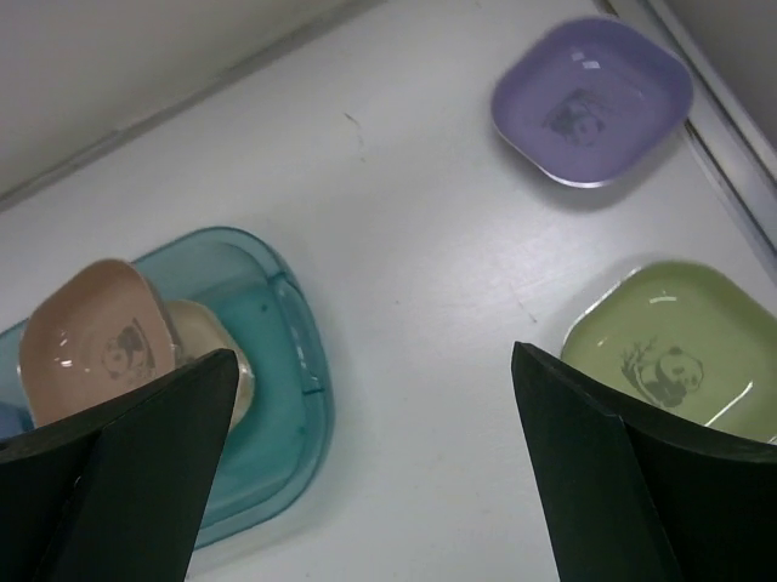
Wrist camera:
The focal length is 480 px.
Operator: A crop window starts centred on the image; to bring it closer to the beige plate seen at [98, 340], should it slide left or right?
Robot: left
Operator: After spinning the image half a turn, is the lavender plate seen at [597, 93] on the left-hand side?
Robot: yes
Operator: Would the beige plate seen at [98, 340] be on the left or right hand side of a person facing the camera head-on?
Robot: right
